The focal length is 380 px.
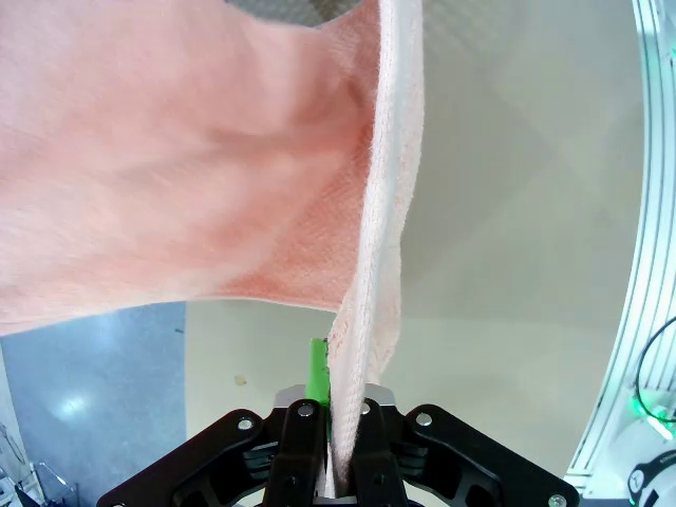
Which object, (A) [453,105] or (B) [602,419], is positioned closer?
(A) [453,105]

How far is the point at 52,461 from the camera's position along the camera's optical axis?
2202 millimetres

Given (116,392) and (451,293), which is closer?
(451,293)

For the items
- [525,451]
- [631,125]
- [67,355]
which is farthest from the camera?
[67,355]

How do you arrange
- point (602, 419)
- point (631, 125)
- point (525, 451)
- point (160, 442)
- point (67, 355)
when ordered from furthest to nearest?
point (67, 355) > point (160, 442) > point (602, 419) > point (525, 451) > point (631, 125)

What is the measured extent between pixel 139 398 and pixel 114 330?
38.9cm

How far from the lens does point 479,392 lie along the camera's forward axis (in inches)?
17.47

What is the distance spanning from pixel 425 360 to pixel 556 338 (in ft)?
0.55

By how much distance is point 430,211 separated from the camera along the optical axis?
1.440ft

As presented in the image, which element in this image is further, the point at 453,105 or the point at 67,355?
the point at 67,355

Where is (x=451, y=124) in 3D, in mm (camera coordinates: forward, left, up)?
(420, -135, 160)

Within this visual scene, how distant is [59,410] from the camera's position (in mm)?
2039

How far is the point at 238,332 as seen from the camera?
52.4 centimetres

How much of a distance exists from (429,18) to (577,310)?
1.334 feet

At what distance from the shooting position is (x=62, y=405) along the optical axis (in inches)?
79.37

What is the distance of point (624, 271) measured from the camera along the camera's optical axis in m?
0.38

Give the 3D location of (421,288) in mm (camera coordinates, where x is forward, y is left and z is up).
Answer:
(451, -102, -35)

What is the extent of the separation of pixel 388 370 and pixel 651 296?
18.37 inches

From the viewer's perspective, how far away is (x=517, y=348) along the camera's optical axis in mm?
426

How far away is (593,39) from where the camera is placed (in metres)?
0.35

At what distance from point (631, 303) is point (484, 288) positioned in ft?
1.04

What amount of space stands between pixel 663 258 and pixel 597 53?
1.174ft

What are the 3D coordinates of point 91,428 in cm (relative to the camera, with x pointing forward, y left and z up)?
(194.1, 158.1, -108.5)
